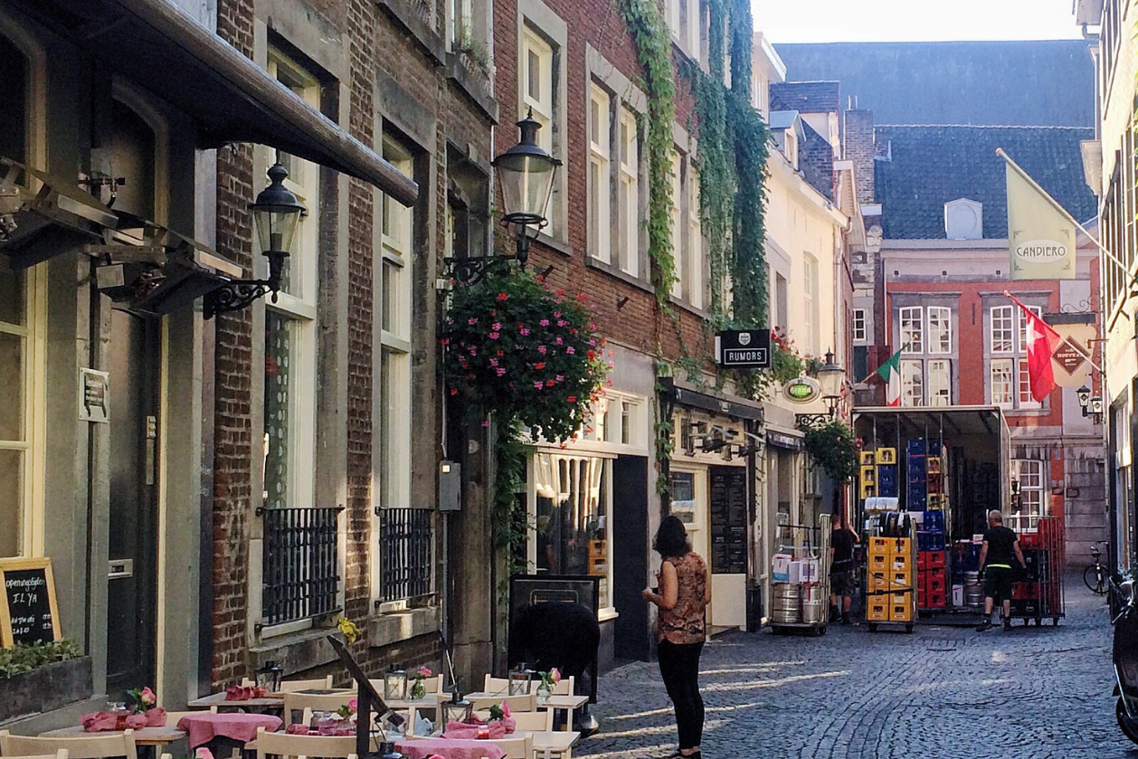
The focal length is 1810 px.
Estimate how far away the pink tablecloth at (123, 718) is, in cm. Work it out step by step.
Edges: (80, 722), (165, 717)
Physical size: about 33.1 cm
Size in pixels = sqrt((165 - 80)^2 + (722 - 717)^2) = 85 px
Depth = focal length * physical size / size in pixels = 1810 * 33.1 / 85 = 704.8 cm
